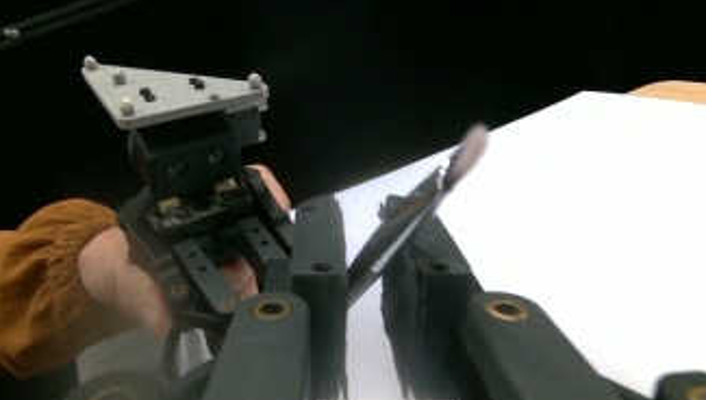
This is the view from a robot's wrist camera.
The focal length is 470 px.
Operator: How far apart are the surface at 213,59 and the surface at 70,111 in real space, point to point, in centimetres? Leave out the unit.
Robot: 26.3
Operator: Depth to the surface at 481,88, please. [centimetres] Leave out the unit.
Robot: 98.1
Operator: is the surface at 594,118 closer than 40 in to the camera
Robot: yep
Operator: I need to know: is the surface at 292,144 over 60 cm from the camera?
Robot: yep
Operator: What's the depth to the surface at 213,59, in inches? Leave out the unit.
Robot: 32.3
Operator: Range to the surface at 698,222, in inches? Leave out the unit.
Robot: 12.2
